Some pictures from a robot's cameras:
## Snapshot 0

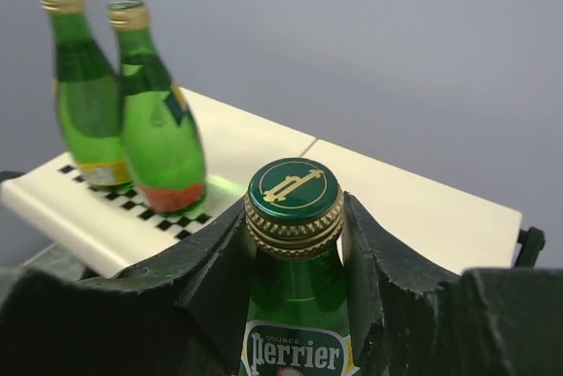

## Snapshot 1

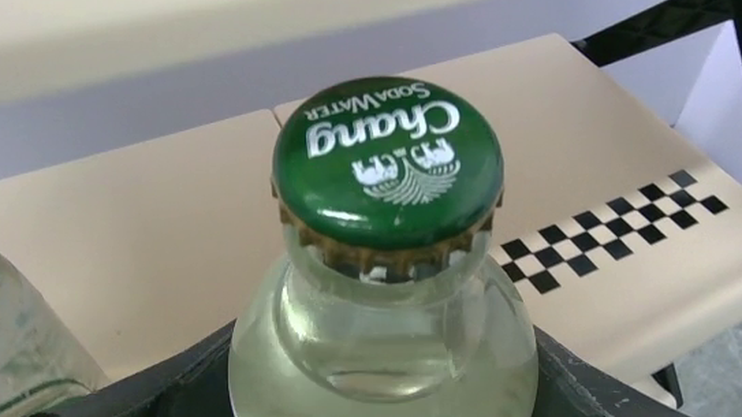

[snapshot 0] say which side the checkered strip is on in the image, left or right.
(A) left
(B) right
(A)
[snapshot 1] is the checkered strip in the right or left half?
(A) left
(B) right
(B)
